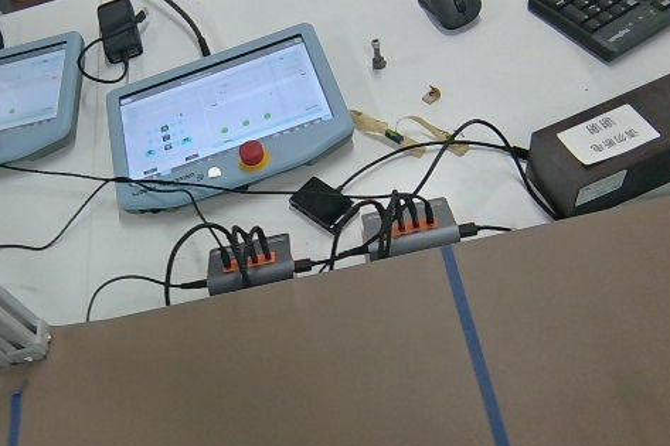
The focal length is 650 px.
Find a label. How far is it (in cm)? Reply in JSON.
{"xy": [619, 129], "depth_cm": 64.3}
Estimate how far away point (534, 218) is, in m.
0.69
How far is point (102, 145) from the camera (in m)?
0.89
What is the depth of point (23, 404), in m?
0.59
